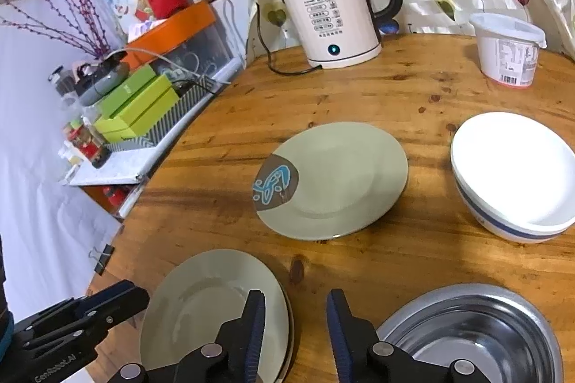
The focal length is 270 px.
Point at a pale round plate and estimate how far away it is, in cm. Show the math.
Pixel: (333, 179)
Opposite edges: (255, 206), (405, 156)
Apparent size = √((405 - 255)² + (206 - 156)²) = 158 px
Physical size ≈ 14.8 cm
Distance = focal length · physical size / apparent size = 270 · 14.8 / 158 = 25.3 cm
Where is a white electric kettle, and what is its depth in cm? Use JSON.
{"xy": [341, 23], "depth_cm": 34.1}
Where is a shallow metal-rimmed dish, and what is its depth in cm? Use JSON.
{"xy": [486, 324], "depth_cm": 12.8}
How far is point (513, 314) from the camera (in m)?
0.113
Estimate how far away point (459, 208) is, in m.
0.198
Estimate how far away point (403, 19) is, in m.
0.407
